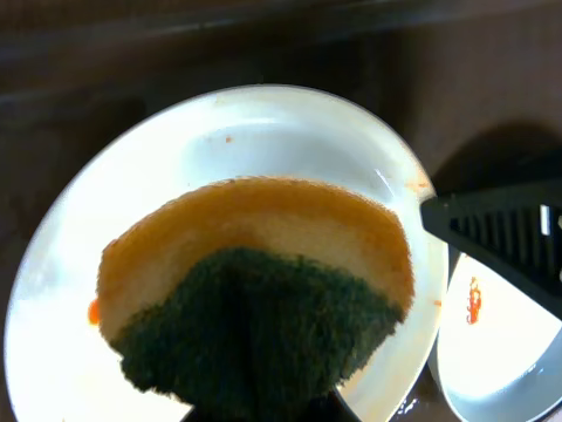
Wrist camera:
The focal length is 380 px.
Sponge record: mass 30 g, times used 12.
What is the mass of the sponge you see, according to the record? 30 g
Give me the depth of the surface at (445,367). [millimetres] 233
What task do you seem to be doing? wiping a dirty plate
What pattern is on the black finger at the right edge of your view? parallel ridges or slots
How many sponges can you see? one
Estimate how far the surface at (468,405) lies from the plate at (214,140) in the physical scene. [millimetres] 233
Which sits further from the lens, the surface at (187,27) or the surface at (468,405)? surface at (468,405)
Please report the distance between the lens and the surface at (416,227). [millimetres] 193
